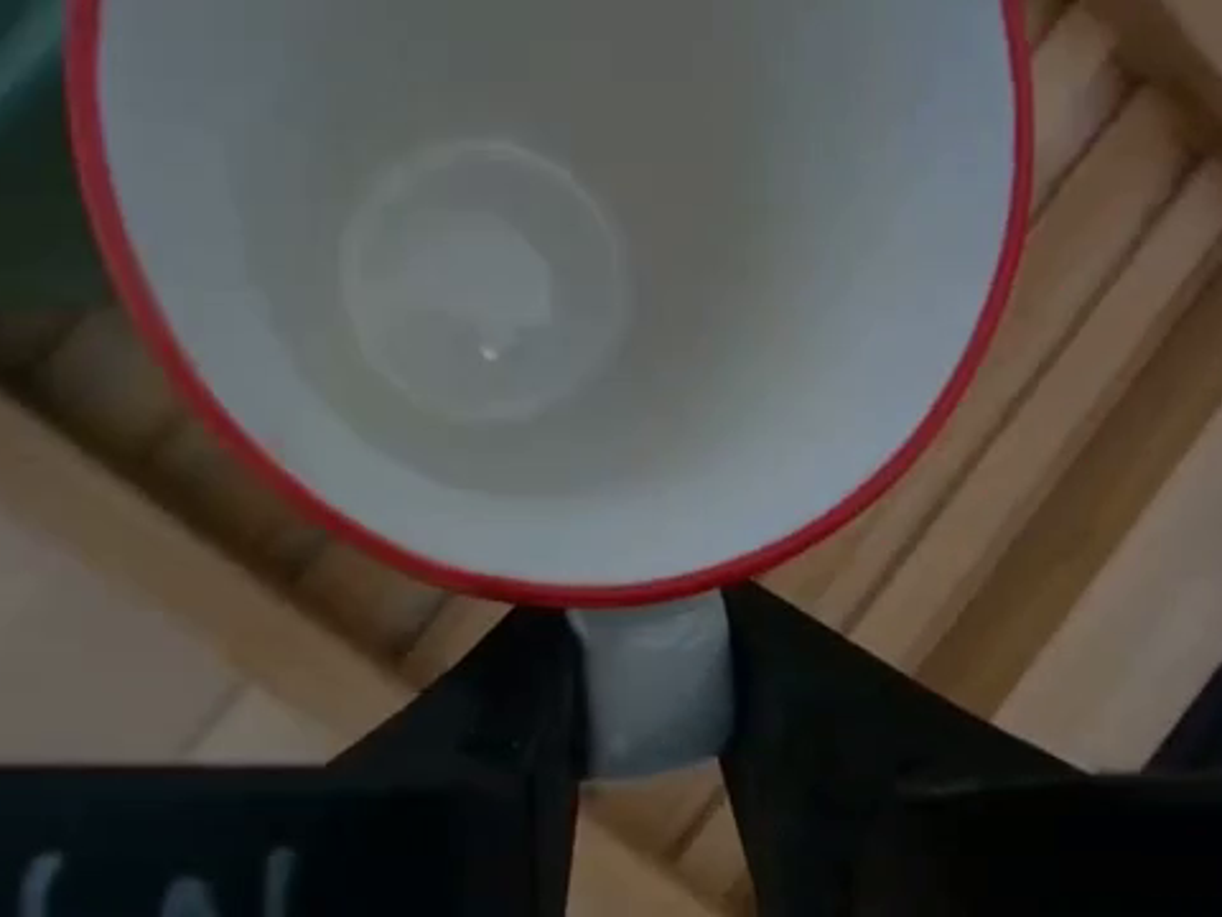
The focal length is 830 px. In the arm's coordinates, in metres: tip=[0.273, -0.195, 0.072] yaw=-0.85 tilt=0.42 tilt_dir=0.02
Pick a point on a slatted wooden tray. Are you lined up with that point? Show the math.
Slatted wooden tray: pixel (1055, 574)
Where the gripper would land: (531, 543)
Error right in the image ≈ 0.118 m
Error up in the image ≈ -0.009 m
Image right, in the arm's axes = (cos(yaw), sin(yaw)) = (cos(-0.85), sin(-0.85)) = (0.660, -0.751)
Image up, in the arm's axes = (-sin(yaw), cos(yaw)) = (0.751, 0.660)
Move = error right * image right + error up * image up = 0.118 * (0.660, -0.751) + (-0.009) * (0.751, 0.660) = (0.071, -0.095) m
Goal = tip + move = (0.273, -0.195) + (0.071, -0.095) = (0.344, -0.290) m
Length of the move = sqrt(0.071^2 + (-0.095)^2) = 0.119 m
Lined up (within 0.02 m)? 0.119 >= 0.02, so no
